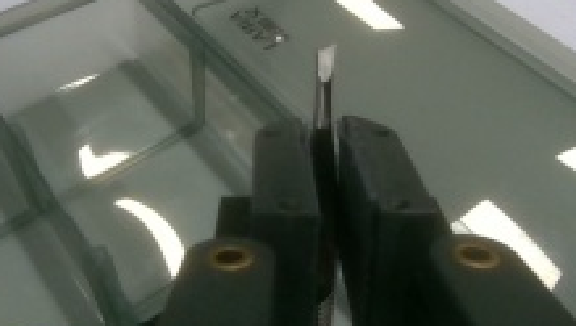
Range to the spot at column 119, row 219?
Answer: approximately 18.7 centimetres
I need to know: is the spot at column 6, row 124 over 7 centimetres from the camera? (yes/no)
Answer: yes
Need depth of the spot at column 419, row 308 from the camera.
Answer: approximately 7.6 centimetres
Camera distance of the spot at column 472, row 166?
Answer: approximately 21.4 centimetres
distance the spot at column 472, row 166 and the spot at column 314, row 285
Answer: approximately 15.1 centimetres
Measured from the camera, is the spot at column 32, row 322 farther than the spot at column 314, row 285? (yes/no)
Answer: yes
